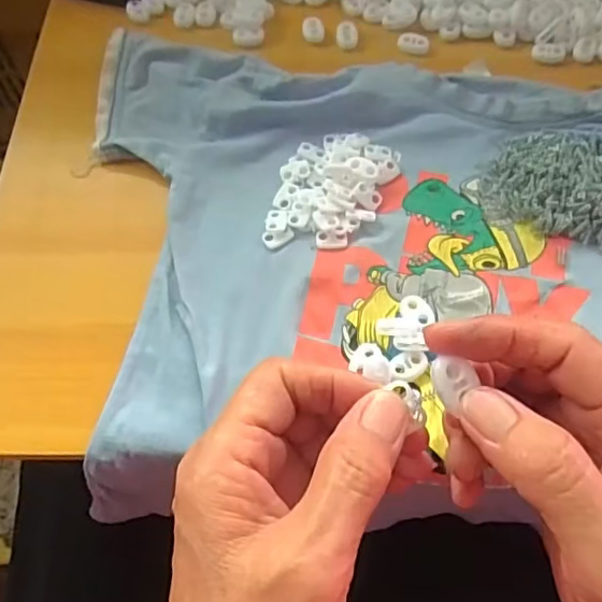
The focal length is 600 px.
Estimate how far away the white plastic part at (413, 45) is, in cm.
43.6
